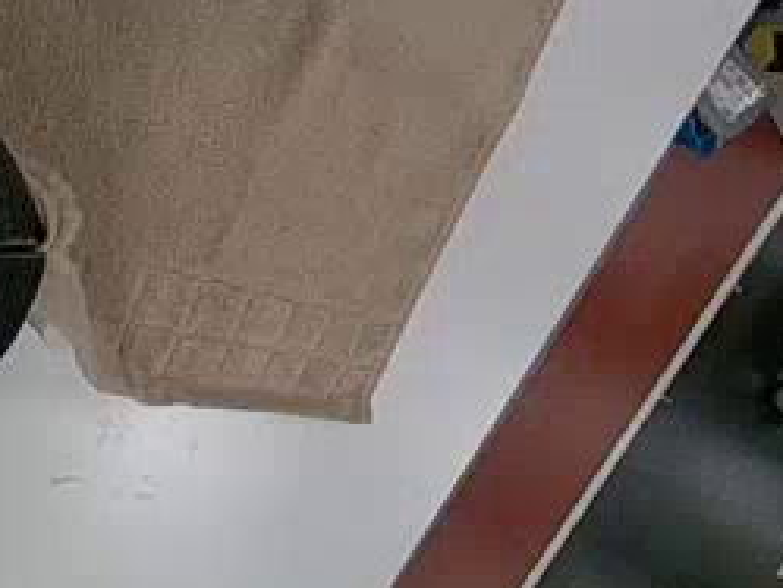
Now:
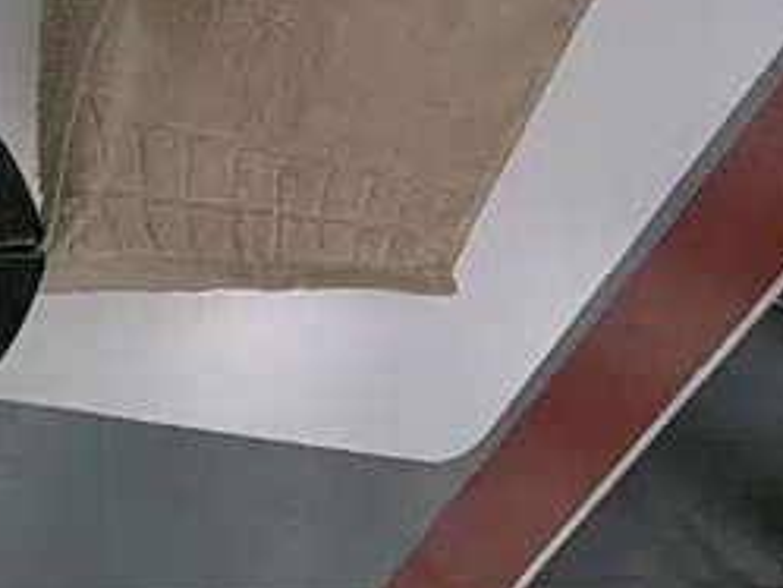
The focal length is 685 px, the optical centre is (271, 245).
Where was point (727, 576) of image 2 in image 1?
out of view
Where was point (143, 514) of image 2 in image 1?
out of view
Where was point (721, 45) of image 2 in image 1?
[547, 254]
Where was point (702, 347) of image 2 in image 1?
[600, 447]
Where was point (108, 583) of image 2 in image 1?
out of view
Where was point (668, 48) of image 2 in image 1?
[497, 262]
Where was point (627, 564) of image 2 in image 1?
out of view
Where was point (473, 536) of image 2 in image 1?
out of view
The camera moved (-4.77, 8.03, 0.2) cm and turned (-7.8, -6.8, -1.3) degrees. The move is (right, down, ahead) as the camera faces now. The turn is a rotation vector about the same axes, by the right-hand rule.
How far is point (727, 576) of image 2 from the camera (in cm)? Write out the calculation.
Same point in image 1: out of view, so can't triangulate
Depth by eye ~ 440.4 cm
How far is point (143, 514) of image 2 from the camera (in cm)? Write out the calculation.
Same point in image 1: out of view, so can't triangulate
Depth by eye ~ 169.1 cm
